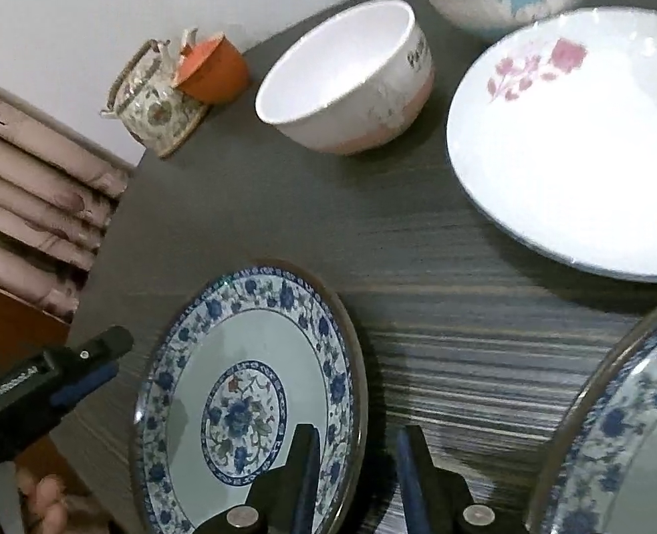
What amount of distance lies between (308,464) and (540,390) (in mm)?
97

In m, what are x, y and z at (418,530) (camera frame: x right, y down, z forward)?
(0.019, 0.055, 0.073)

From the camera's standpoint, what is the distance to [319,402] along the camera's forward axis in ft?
0.61

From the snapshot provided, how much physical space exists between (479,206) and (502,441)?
9.2 cm

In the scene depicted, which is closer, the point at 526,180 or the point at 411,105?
the point at 526,180

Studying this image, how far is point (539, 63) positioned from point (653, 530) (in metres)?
0.23

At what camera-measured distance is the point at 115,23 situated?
0.51 metres

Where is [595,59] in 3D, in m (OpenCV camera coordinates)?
(0.142, -0.123, 0.174)

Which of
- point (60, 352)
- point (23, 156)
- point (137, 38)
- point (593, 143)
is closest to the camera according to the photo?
point (593, 143)

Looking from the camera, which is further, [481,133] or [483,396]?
[481,133]

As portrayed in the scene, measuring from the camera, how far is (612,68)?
0.17 m

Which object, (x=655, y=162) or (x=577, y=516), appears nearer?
(x=577, y=516)

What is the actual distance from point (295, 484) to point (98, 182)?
1.02 m

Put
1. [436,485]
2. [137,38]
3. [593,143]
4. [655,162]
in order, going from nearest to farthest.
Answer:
[436,485] → [655,162] → [593,143] → [137,38]

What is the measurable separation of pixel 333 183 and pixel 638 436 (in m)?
0.22

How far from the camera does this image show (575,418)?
0.349 feet

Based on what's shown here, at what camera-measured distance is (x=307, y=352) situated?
20.5 cm

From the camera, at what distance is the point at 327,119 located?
209 mm

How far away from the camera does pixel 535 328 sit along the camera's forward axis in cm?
14.9

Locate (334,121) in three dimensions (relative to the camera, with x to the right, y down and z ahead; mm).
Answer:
(2, -78, 211)

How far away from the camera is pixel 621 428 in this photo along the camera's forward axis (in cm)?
10.1

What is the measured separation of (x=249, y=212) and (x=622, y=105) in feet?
0.86

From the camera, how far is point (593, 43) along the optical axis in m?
0.17
